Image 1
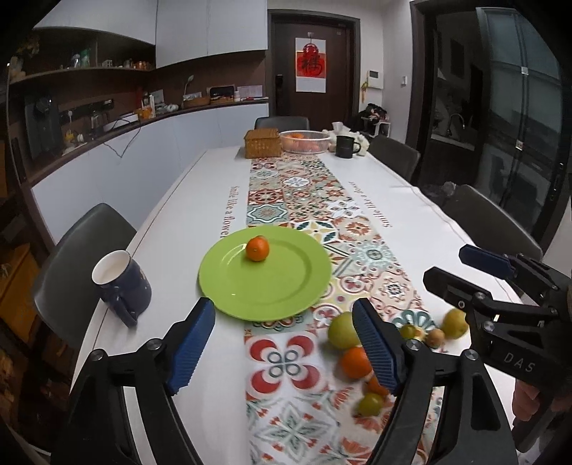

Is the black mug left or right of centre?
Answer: Left.
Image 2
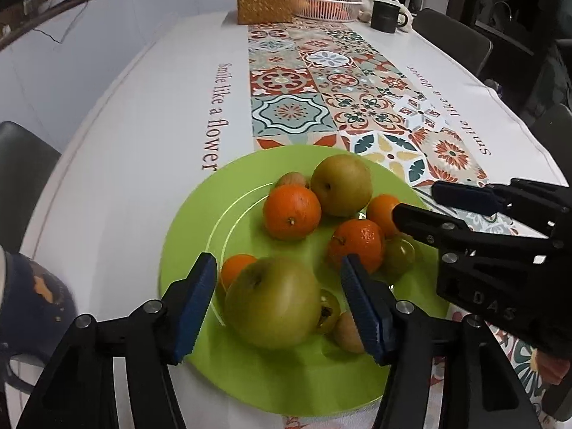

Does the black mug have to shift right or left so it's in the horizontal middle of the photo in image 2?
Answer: Left.
